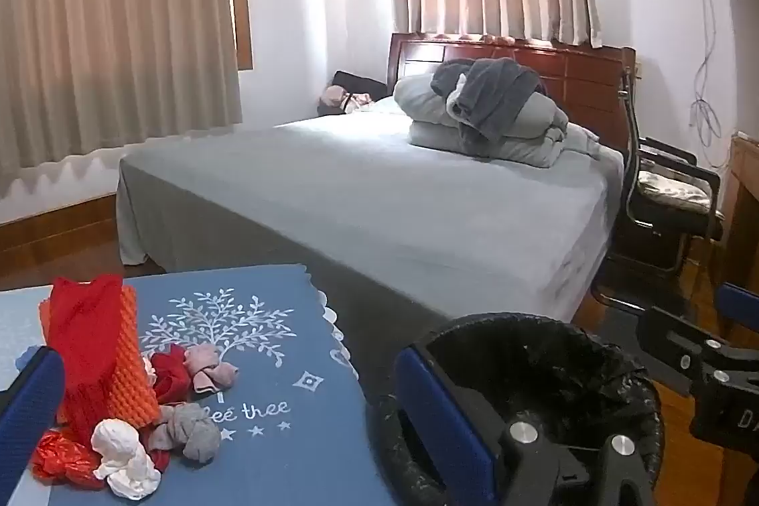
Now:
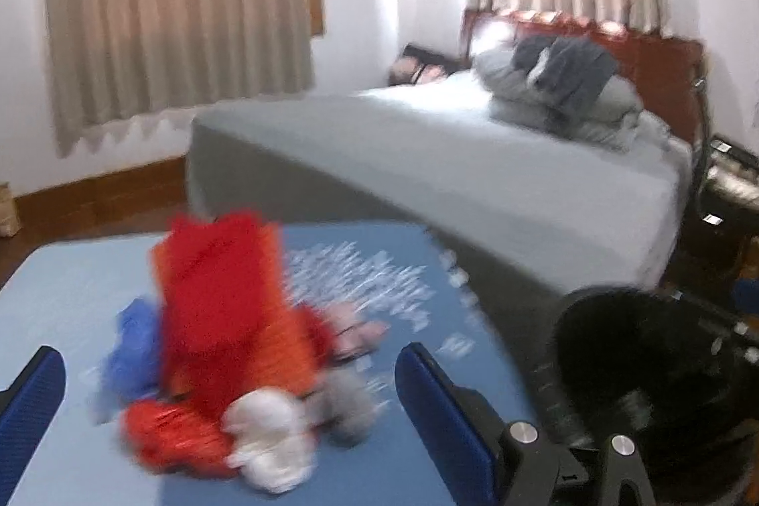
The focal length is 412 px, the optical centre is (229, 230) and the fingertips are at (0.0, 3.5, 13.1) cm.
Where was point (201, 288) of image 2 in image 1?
[73, 338]
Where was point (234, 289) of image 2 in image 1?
[95, 339]
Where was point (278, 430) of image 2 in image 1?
[125, 452]
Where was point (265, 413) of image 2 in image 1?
[115, 438]
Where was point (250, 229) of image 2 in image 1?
[113, 289]
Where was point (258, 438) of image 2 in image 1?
[113, 458]
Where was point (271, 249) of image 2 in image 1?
[130, 305]
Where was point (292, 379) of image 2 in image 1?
[143, 412]
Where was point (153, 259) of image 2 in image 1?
[41, 313]
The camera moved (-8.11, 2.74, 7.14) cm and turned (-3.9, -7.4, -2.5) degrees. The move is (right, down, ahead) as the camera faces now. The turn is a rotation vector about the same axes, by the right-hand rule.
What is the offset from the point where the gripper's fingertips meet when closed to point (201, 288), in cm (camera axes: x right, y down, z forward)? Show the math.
Same point in image 1: (73, 338)
Lens distortion: too large to triangulate
Depth ≈ 30.0 cm
Right of the camera = (x - centre x) * depth / focal length = (201 - 229) * 30.0 / 412 = -2.0 cm
Down from the camera = (y - centre y) * depth / focal length = (288 - 230) * 30.0 / 412 = 4.2 cm
From the fingertips = (right, down, depth) - fingertips = (-2.0, 4.2, 30.0) - (0.0, 3.5, 13.1) = (-2.0, 0.7, 16.9) cm
Between the fingers? no
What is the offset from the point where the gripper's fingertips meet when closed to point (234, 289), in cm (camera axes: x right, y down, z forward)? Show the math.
Same point in image 1: (95, 339)
Lens distortion: too large to triangulate
Depth ≈ 29.7 cm
Right of the camera = (x - centre x) * depth / focal length = (234 - 229) * 29.7 / 412 = 0.4 cm
Down from the camera = (y - centre y) * depth / focal length = (289 - 230) * 29.7 / 412 = 4.3 cm
From the fingertips = (right, down, depth) - fingertips = (0.4, 4.3, 29.7) - (0.0, 3.5, 13.1) = (0.4, 0.8, 16.6) cm
Between the fingers? no
